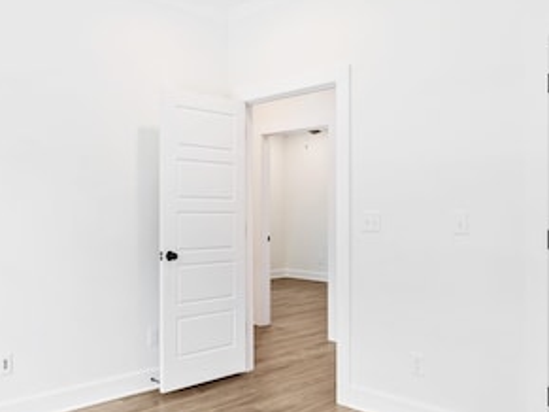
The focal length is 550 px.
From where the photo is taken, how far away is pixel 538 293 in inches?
126

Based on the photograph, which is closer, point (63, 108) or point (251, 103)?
point (63, 108)

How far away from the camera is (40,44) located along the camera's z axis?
130 inches

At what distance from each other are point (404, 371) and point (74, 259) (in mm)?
2200

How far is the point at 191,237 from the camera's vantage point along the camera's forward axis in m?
4.00

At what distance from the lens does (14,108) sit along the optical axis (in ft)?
10.3

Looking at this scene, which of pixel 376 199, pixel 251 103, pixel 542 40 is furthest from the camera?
pixel 251 103

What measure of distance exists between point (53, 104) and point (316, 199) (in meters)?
7.18

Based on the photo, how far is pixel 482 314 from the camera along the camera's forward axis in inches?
133

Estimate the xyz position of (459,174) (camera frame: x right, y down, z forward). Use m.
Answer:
(1.00, -0.18, 3.48)

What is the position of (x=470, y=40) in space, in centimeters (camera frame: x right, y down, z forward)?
(105, -93, 344)

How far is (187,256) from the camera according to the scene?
3.98 meters

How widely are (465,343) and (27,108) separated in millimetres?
2934

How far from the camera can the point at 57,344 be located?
133 inches

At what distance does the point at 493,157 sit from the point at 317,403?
1888 millimetres

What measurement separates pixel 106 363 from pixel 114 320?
11.8 inches

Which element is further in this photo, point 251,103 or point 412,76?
point 251,103

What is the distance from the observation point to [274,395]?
13.0 feet

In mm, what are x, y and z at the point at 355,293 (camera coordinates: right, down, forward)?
(493, 582, 3865)

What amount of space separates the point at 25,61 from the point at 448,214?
271 cm

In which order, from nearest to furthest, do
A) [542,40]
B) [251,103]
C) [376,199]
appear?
[542,40]
[376,199]
[251,103]

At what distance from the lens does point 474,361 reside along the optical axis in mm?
3411
